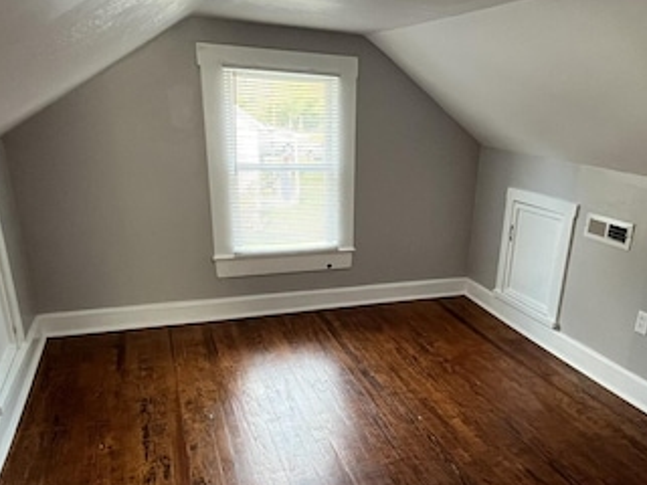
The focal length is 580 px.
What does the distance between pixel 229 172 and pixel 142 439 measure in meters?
1.74

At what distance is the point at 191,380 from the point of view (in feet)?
10.2

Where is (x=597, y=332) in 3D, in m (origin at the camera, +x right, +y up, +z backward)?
(1.57, -0.52, -3.09)

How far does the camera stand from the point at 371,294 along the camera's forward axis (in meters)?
4.23

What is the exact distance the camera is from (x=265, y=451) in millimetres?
2450

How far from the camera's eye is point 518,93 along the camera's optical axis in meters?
2.95

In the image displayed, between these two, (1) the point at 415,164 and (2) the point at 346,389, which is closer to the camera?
(2) the point at 346,389

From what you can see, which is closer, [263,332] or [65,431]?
[65,431]

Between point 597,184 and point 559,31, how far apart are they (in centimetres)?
119

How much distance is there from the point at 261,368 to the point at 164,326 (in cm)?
91

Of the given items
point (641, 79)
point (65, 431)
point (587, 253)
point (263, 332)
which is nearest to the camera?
point (641, 79)

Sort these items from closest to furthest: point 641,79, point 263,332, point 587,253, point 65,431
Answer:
point 641,79, point 65,431, point 587,253, point 263,332

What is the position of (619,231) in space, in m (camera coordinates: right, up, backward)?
(1.59, 0.05, -2.95)

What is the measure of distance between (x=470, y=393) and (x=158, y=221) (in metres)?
2.13

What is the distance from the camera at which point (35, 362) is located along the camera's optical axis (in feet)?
10.8

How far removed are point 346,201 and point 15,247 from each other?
1.93 m

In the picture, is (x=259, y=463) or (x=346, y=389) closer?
(x=259, y=463)

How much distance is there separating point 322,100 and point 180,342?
1.75 m

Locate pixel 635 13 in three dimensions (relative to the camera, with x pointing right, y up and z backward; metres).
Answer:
(0.99, 0.71, -1.81)

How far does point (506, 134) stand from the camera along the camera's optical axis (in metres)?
3.61

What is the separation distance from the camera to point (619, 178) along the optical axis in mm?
2947

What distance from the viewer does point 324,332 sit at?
3740 mm

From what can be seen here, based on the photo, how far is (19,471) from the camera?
2382mm
